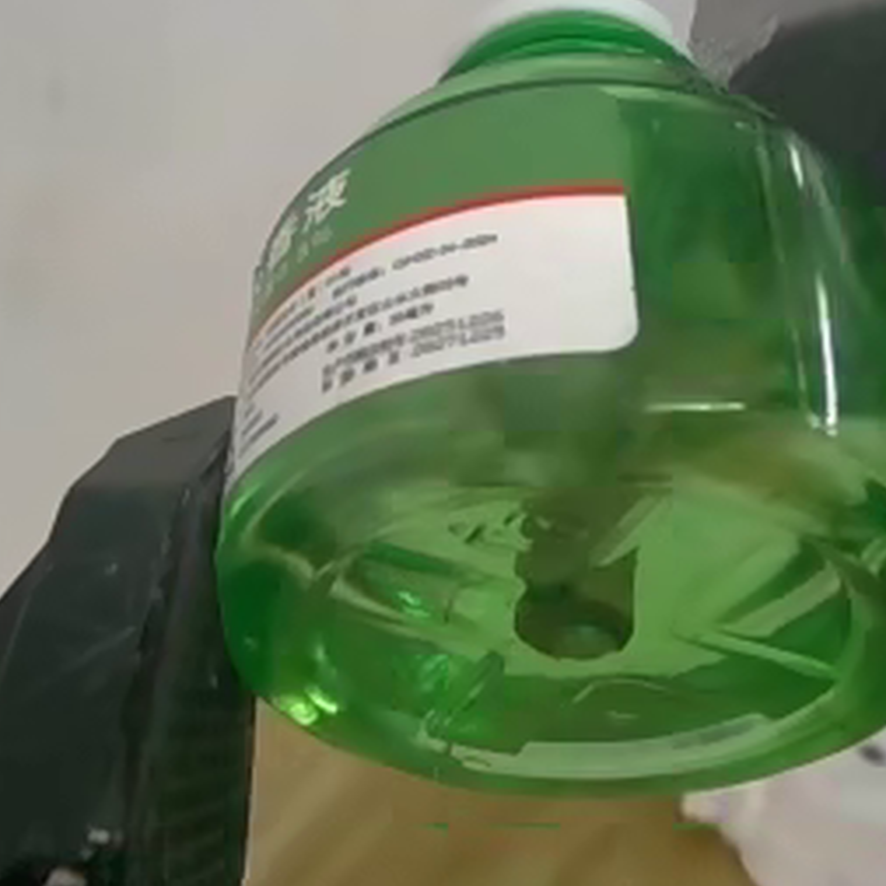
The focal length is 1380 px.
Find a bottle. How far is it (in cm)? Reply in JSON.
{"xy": [593, 495], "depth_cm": 7.0}
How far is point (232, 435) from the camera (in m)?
0.080
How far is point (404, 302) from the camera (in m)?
0.072
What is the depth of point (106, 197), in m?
0.314
